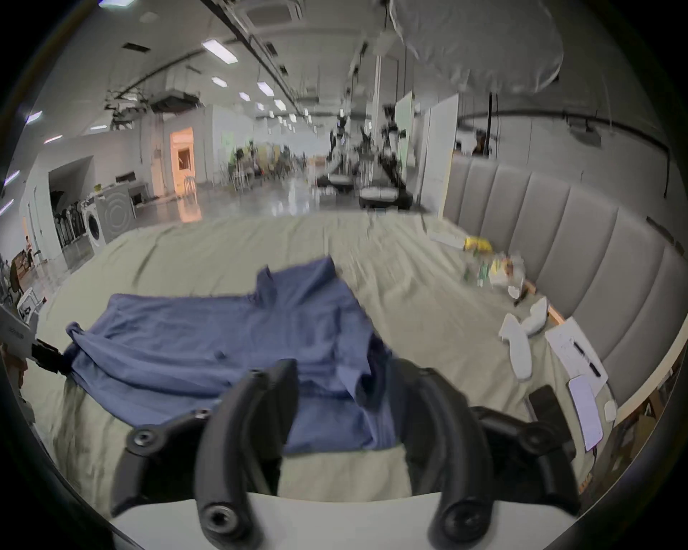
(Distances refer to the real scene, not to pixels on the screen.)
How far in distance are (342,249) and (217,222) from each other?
0.64 m

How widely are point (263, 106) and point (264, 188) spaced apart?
11.953ft

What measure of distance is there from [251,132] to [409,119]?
537.5cm

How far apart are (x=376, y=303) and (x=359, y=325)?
7.5 cm

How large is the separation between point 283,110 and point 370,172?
14.420 feet

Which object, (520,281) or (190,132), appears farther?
(190,132)

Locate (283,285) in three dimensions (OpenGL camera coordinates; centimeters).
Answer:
(-13.1, -2.2, -42.1)

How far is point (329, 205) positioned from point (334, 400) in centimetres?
312.2

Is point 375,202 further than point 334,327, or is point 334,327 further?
point 375,202

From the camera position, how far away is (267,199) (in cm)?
360.0

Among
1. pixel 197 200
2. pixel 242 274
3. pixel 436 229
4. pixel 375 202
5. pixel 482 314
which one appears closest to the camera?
pixel 482 314

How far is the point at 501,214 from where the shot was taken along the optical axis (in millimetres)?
562

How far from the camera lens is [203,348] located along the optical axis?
0.862ft

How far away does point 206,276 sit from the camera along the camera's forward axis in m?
0.43

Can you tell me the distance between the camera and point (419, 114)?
285.2 centimetres

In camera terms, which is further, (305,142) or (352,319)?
(305,142)

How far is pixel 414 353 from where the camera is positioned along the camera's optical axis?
0.949 ft

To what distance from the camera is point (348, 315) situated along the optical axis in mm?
352

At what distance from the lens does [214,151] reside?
16.174 feet

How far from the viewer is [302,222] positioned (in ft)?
2.57

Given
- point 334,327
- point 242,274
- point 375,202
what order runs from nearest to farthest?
point 334,327, point 242,274, point 375,202

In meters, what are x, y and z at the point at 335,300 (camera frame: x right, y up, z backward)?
(-0.016, -0.049, -0.387)

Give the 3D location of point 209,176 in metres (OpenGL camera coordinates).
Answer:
(-4.483, 3.277, -5.297)
